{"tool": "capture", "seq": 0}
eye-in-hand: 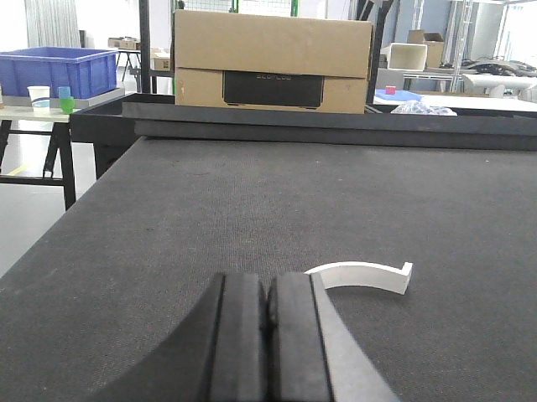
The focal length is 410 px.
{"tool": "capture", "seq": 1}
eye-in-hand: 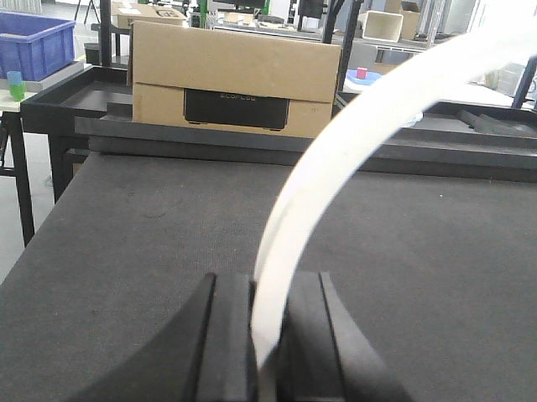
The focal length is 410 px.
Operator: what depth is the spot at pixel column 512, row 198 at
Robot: 38.8 inches.
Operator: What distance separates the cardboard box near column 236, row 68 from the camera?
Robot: 35.9 inches.
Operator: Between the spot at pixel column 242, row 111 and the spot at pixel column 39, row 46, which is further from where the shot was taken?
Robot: The spot at pixel column 39, row 46.
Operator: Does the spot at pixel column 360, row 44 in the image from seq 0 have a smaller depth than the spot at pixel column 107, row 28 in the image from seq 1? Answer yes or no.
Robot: Yes.
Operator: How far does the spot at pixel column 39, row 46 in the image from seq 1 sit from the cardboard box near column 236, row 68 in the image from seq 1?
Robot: 34.4 inches.
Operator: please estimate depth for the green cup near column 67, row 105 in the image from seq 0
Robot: 54.1 inches.
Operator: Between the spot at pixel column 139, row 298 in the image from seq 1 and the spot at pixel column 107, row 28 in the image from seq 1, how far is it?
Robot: 65.9 inches.
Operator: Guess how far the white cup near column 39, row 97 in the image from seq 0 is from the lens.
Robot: 55.0 inches.
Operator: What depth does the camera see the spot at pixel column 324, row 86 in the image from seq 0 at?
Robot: 38.9 inches.
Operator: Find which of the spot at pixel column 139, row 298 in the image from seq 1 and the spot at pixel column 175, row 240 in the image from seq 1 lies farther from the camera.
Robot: The spot at pixel column 175, row 240 in the image from seq 1.
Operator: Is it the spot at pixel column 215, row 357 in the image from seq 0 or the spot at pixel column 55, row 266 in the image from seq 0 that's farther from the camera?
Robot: The spot at pixel column 55, row 266 in the image from seq 0.
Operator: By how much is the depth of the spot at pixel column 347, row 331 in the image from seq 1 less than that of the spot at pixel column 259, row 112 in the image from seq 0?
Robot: 34.7 inches.
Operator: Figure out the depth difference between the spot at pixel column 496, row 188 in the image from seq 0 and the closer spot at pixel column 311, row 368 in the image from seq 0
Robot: 26.4 inches.
